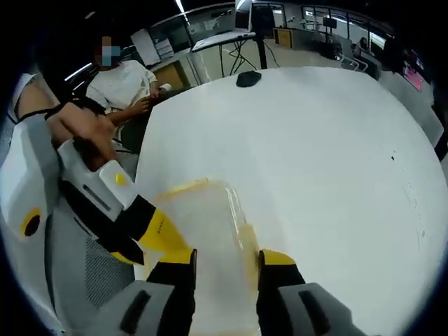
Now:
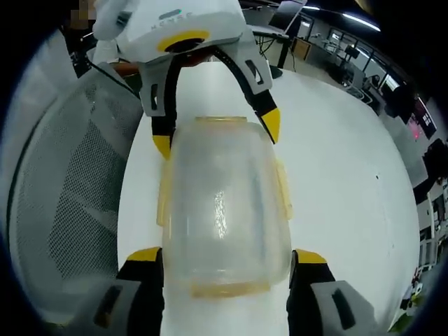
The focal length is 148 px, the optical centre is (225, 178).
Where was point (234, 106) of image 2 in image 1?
[213, 134]
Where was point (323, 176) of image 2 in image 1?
[322, 184]
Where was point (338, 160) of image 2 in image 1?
[340, 157]
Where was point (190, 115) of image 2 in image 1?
[174, 157]
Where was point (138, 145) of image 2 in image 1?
hidden
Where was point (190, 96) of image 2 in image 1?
[173, 136]
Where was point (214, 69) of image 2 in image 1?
[194, 96]
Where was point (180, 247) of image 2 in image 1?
hidden
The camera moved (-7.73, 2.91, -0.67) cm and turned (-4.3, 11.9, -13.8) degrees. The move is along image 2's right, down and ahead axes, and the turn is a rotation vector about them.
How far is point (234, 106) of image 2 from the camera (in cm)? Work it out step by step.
Same point in image 1: (213, 134)
Lens distortion: too large to triangulate
Depth by eye ≈ 28.7 cm
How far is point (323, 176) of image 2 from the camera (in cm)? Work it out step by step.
Same point in image 1: (322, 184)
Lens distortion: too large to triangulate
Depth by eye ≈ 22.9 cm
